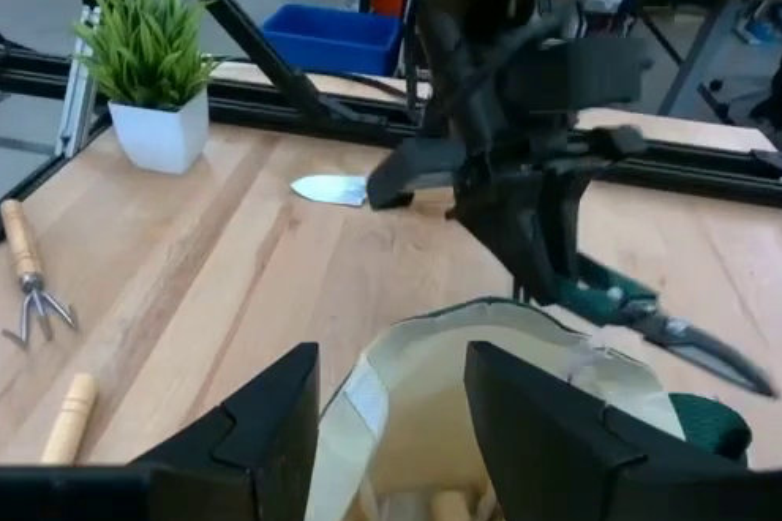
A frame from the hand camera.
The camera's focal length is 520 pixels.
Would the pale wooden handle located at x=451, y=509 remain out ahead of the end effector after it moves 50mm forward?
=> Yes.
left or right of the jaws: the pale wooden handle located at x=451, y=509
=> right
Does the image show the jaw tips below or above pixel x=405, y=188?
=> Below.
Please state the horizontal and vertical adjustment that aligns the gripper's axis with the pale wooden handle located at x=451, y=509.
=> Right by 40mm; down by 133mm.
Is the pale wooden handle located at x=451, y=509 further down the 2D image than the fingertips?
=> Yes.
